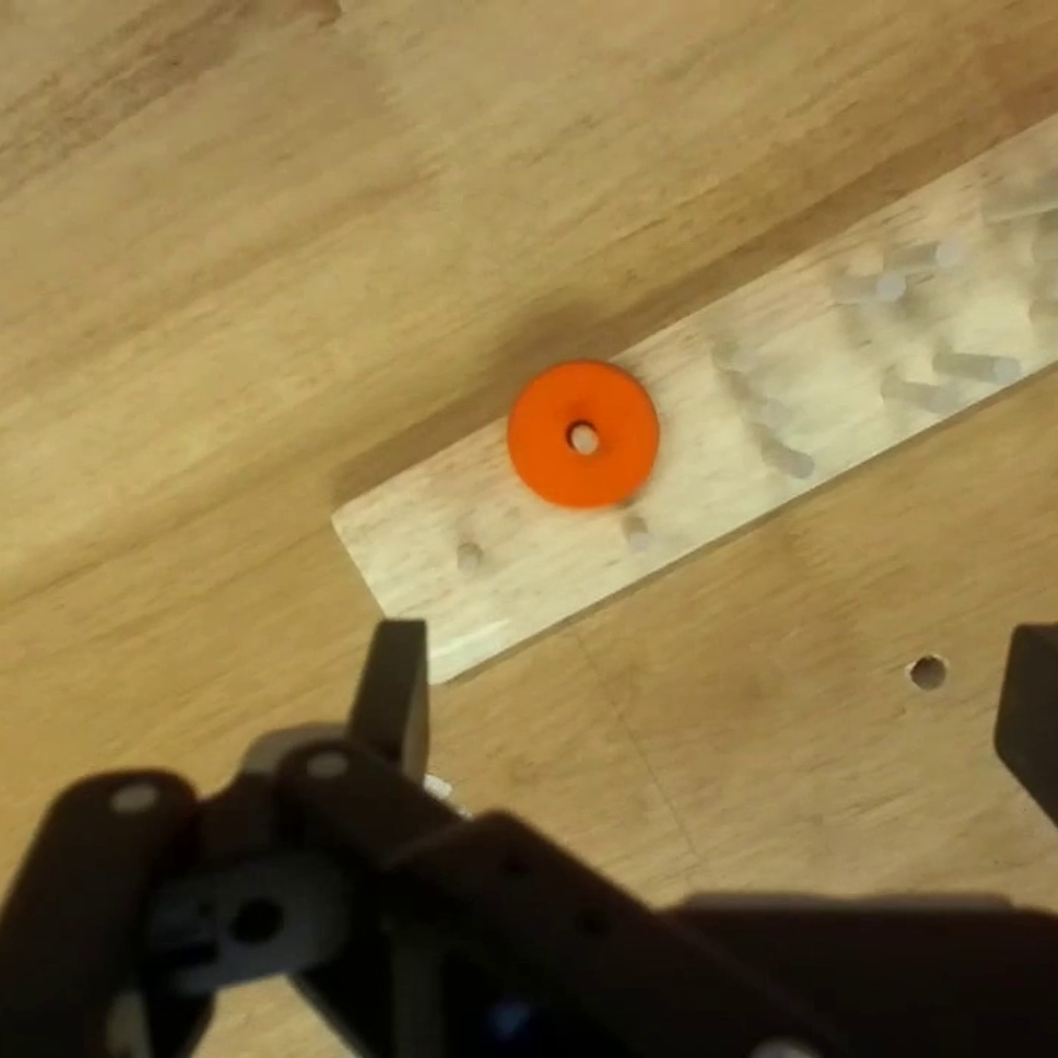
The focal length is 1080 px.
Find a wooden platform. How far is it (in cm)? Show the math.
Pixel: (817, 350)
Edge pixels: (715, 302), (816, 486)
Span in the image = √((816 - 715)² + (486 - 302)²) = 210 px
Physical span ≈ 5.4 cm
Depth = focal length · physical span / span in the image = 1080 · 5.4 / 210 = 27.8 cm
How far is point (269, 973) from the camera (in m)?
0.12
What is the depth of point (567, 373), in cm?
26.6
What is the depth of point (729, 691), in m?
0.29
